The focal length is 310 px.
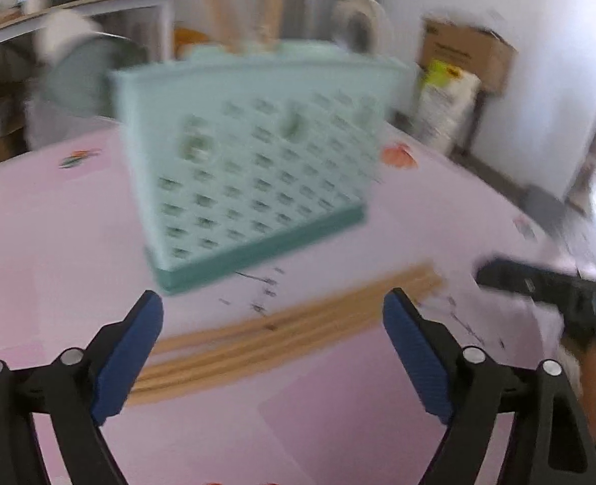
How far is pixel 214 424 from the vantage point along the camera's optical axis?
0.137m

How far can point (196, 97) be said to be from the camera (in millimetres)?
124

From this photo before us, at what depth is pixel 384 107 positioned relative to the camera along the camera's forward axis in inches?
7.97

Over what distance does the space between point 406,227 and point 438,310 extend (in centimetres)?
9.6

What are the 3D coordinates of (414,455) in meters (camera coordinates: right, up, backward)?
(0.065, -0.117, -0.131)

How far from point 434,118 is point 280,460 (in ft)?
4.895

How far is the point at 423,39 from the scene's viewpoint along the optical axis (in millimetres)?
1328

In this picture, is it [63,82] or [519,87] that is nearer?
[63,82]

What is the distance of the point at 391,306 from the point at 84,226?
0.254 metres

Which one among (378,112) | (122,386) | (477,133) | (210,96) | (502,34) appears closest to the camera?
(122,386)

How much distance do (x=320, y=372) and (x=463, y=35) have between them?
165.7 cm

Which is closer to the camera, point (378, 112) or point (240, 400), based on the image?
point (240, 400)

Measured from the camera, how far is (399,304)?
0.338ft

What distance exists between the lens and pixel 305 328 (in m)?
0.188

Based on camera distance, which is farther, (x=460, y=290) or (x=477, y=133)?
(x=477, y=133)

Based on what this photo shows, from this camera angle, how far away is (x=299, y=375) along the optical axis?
0.165 m

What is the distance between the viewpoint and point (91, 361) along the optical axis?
0.065 meters

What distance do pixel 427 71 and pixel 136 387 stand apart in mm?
1745

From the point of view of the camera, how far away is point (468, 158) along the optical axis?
5.292ft

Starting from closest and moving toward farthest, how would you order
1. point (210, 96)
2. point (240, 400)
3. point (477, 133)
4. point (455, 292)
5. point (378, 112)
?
point (210, 96), point (240, 400), point (378, 112), point (455, 292), point (477, 133)

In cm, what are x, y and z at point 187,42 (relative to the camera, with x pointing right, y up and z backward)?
(-71.1, 129.2, -161.1)

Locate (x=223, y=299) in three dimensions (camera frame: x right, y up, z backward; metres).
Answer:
(-0.049, -0.038, -0.198)

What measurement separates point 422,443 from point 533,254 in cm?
24.9
